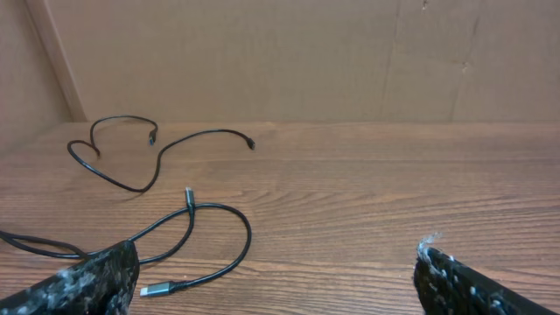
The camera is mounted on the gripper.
<question>Could you estimate how far the brown cardboard wall at (289, 60) is from the camera?</question>
<answer>Its depth is about 56 cm.</answer>
<question>Looking at this photo, is the surface at (24, 142) or the surface at (299, 233) farther from where the picture was taken?</question>
<answer>Looks like the surface at (24, 142).</answer>
<question>what depth is the surface at (468, 254) at</question>
<answer>I'd estimate 30 cm.</answer>
<question>Depth reading at the surface at (173, 17)?</question>
<answer>The depth is 54 cm.</answer>
<question>Q: distance between the surface at (483, 290) and the brown cardboard wall at (289, 60)?</question>
<answer>Around 55 cm, point to point.</answer>
<question>whether the surface at (227, 231) is farther from the viewer than the surface at (234, 287)
Reply YES or NO.</question>
<answer>YES</answer>
<question>what depth is the surface at (483, 290) at</question>
<answer>7 cm.</answer>
